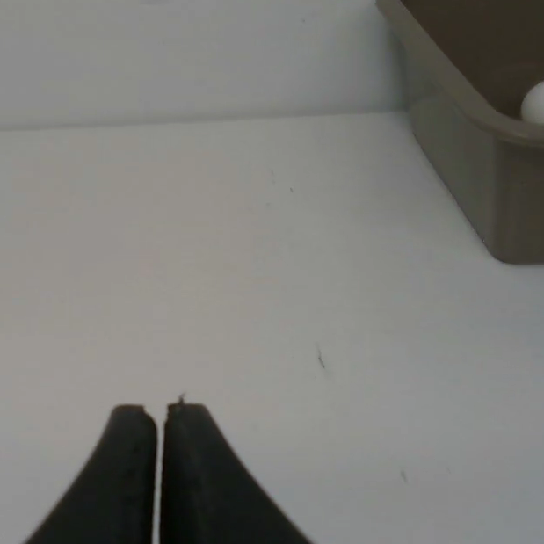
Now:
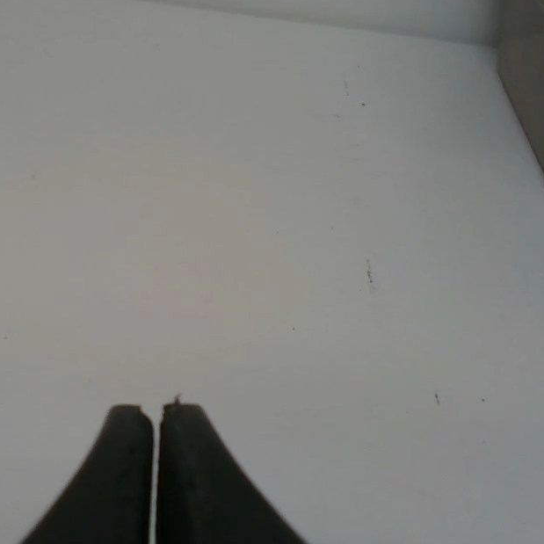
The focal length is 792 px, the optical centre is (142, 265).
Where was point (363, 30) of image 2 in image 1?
[280, 116]
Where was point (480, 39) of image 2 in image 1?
[389, 106]
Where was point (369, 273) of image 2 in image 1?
[318, 356]
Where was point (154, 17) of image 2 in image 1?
[81, 140]
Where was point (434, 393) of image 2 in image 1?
[398, 467]
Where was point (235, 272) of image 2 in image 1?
[189, 380]
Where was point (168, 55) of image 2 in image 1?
[98, 175]
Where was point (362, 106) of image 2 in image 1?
[289, 191]
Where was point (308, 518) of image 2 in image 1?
out of view
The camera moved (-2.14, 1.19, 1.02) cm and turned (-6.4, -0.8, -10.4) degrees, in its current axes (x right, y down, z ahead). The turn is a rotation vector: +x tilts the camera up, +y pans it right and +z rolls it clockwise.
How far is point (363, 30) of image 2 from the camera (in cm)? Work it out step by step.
Match in image 1: (280, 116)
Lens distortion: small
With the camera's turn undone = (280, 116) rotated by (6.4, 0.8, 10.4) degrees = (329, 52)
Disparity in x = 329 - 363 = -34 px
Pixels from centre = 329 - 142 = 187 px
Depth = (focal length * move right - pixels from centre * move ahead) / disparity = (792 * (-2.14) - 187 * 1.02) / (-34) = (-1694.88 - 190.74) / (-34) = -1885.62 / (-34) = 55.5 cm
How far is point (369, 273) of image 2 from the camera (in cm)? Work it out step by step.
Match in image 1: (318, 356)
Lens distortion: small
With the camera's turn undone = (318, 356) rotated by (6.4, 0.8, 10.4) degrees = (317, 299)
Disparity in x = 317 - 369 = -52 px
Pixels from centre = 317 - 142 = 175 px
Depth = (focal length * move right - pixels from centre * move ahead) / disparity = (792 * (-2.14) - 175 * 1.02) / (-52) = (-1694.88 - 178.5) / (-52) = -1873.38 / (-52) = 36.0 cm
